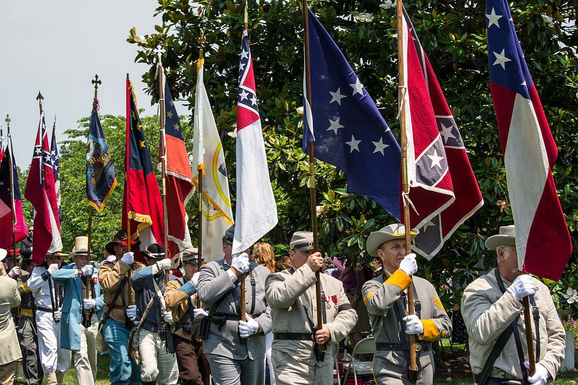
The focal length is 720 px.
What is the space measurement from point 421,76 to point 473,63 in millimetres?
4614

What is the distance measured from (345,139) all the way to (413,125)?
0.74m

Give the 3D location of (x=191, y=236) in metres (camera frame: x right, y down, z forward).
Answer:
(-1.97, 0.90, 14.59)

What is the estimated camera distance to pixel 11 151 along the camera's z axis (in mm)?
13445

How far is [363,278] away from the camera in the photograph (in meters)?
12.2

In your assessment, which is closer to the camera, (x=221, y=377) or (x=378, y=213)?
(x=221, y=377)

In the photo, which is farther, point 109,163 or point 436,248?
point 109,163

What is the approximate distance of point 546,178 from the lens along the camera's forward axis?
18.2 ft

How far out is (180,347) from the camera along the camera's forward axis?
9.65m

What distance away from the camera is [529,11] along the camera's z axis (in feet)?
34.1

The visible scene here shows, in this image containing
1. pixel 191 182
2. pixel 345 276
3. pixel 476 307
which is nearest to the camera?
pixel 476 307

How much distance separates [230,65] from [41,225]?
4065 mm

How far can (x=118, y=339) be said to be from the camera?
10164 mm

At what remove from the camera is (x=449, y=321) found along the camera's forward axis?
6.43 metres

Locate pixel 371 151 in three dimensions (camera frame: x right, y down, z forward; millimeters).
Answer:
(807, -400, 7070)

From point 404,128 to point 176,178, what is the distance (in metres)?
4.94

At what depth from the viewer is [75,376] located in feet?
44.7

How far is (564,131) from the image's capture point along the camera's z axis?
1055 cm

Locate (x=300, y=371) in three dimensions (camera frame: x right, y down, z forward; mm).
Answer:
(110, 1655, 6656)

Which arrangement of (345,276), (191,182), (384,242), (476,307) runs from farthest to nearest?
(345,276) → (191,182) → (384,242) → (476,307)

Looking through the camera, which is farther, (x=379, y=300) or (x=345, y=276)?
(x=345, y=276)

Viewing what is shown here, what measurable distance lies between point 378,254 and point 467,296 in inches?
47.2

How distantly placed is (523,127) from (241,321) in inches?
137
